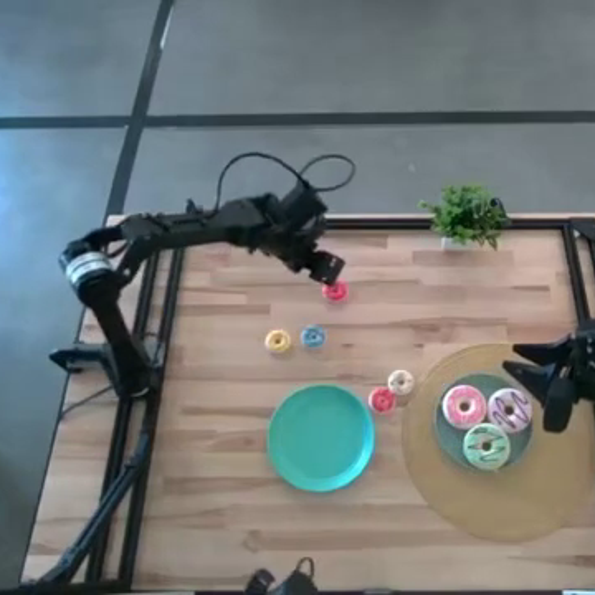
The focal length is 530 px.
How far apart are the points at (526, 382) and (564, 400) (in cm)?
8.5
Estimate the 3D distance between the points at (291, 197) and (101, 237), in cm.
30.0
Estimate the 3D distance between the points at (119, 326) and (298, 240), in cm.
32.9
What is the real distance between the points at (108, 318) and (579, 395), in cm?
67.9
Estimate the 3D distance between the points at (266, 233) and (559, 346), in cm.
47.6
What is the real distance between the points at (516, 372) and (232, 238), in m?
0.469
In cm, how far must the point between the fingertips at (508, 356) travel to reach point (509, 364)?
3.1
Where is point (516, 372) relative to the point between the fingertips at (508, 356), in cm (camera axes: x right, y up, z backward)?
0.2, -1.8, 3.3
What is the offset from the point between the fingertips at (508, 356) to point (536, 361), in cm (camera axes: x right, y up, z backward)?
4.2, -0.8, -0.8
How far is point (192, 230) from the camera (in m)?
0.767
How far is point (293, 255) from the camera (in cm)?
95.6
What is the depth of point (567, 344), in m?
0.724
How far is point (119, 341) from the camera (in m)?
0.856
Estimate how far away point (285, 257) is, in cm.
95.1
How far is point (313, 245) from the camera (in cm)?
98.0
